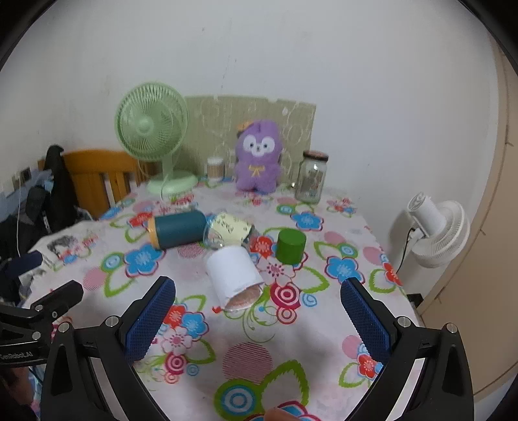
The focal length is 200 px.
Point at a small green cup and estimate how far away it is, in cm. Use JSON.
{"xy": [290, 244], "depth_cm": 32.0}
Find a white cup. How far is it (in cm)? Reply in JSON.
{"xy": [234, 275], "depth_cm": 23.5}
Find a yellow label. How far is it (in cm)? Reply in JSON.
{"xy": [228, 231], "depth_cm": 31.6}
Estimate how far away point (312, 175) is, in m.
0.511
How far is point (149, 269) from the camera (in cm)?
29.8
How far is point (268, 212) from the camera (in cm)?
49.4
